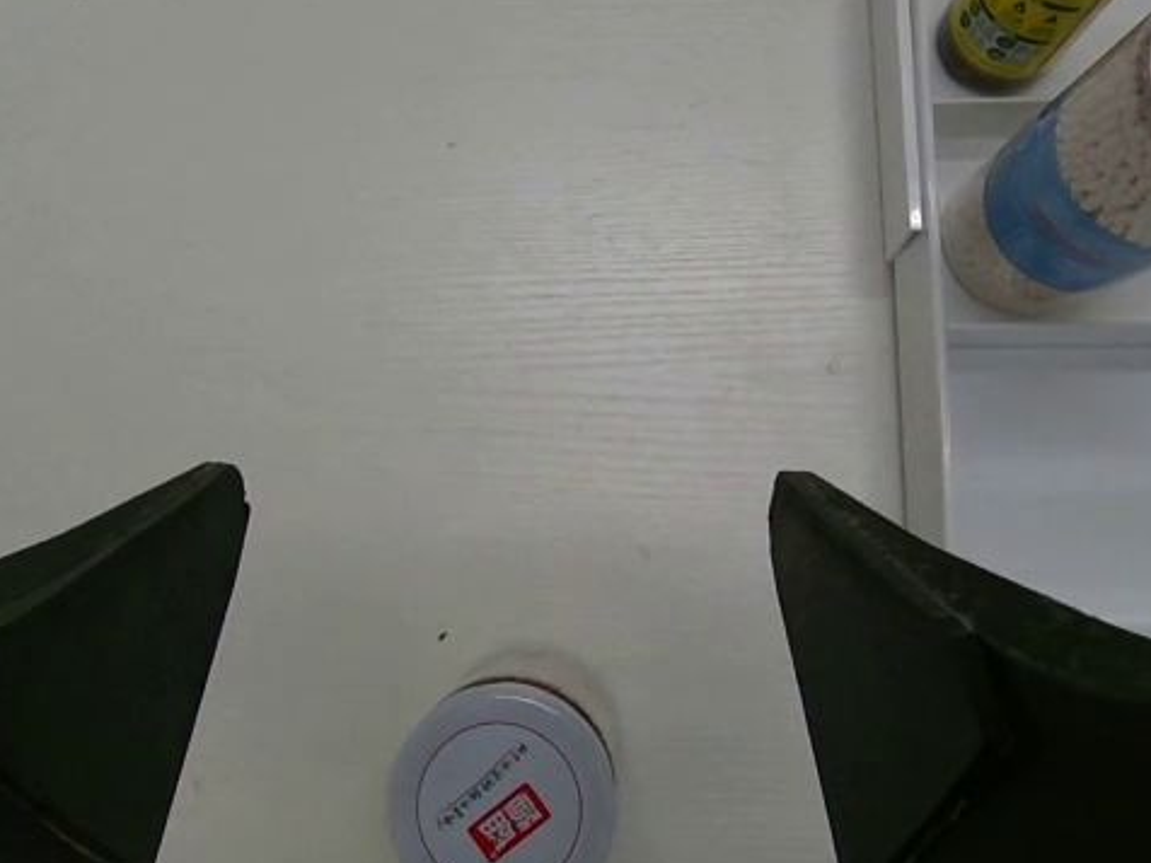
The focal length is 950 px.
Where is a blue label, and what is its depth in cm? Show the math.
Location: (1050, 240)
Opposite edges: (1005, 149), (1113, 279)
Size in pixels = √((1113 - 1005)² + (279 - 149)²) = 169 px
True size ≈ 5.1 cm
Distance from the camera = focal length · true size / size in pixels = 950 · 5.1 / 169 = 28.7 cm
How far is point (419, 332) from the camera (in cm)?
37.1
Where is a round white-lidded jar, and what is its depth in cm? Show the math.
Location: (501, 803)
Opposite edges: (390, 803), (615, 803)
Size in pixels = 615 - 390 = 225 px
True size ≈ 5.9 cm
Distance from the camera = focal length · true size / size in pixels = 950 · 5.9 / 225 = 24.9 cm
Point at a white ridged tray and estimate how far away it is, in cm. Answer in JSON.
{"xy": [1120, 458], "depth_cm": 33.8}
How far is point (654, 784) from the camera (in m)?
0.338
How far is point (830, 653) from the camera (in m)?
0.118
